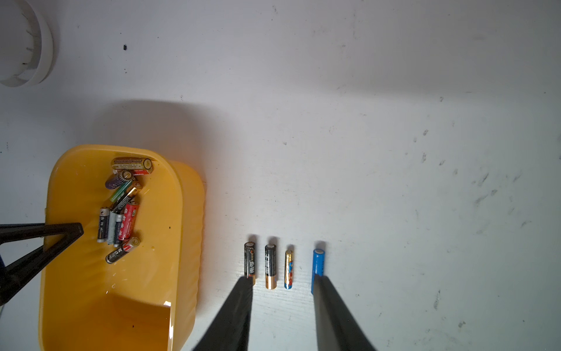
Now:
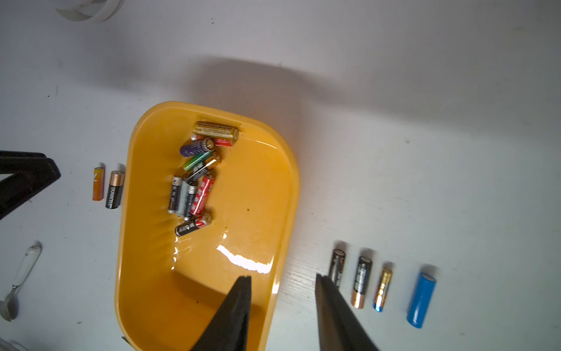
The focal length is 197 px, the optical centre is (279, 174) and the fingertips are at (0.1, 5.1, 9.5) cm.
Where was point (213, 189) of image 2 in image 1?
[138, 214]
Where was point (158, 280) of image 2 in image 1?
[92, 307]
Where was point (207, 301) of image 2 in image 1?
[144, 320]
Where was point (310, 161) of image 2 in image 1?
[216, 171]
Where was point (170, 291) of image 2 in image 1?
[106, 315]
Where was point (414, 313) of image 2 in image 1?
[312, 284]
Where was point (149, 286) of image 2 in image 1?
[82, 312]
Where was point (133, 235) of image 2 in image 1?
[61, 265]
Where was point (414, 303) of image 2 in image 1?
[313, 275]
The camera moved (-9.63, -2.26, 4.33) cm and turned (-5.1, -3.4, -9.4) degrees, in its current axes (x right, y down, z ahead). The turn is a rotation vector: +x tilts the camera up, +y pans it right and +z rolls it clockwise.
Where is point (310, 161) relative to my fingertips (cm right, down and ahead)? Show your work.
Match in image 1: (216, 171)
Lens distortion: small
Corrected for the turn = (216, 171) rotated by (5.1, 3.4, 9.4) degrees = (231, 144)
Disparity in x = 231 − 310 = -79 px
Pixels from centre = 231 − 279 = -48 px
Depth = (focal length × move right − pixels from centre × move ahead) ÷ disparity = (197 × (-9.63) − (-48) × 4.33) ÷ (-79) = (-1897.11 − (-207.84)) ÷ (-79) = -1689.27 ÷ (-79) = 21.4 cm
Right of the camera = (x − centre x) × depth ÷ focal length = (310 − 279) × 21.4 ÷ 197 = 3.4 cm
Down from the camera = (y − centre y) × depth ÷ focal length = (161 − 174) × 21.4 ÷ 197 = -1.4 cm
From the fingertips = (right, down, depth) − fingertips = (3.4, -1.4, 21.4) − (0.1, 5.1, 9.5) = (3.3, -6.5, 11.9) cm
Between the fingers? no
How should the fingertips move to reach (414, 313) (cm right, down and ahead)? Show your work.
Match in image 1: (312, 284)
Lens distortion: small
Corrected for the turn = (312, 284) rotated by (5.1, 3.4, 9.4) degrees = (306, 268)
Disparity in x = 306 − 414 = -108 px
Pixels from centre = 306 − 279 = 27 px
Depth = (focal length × move right − pixels from centre × move ahead) ÷ disparity = (197 × (-9.63) − 27 × 4.33) ÷ (-108) = (-1897.11 − 116.91) ÷ (-108) = -2014.02 ÷ (-108) = 18.6 cm
Right of the camera ≈ 12.8 cm
Down from the camera ≈ 12.2 cm
From the fingertips = (right, down, depth) − fingertips = (12.8, 12.2, 18.6) − (0.1, 5.1, 9.5) = (12.7, 7.1, 9.1) cm
Between the fingers? no
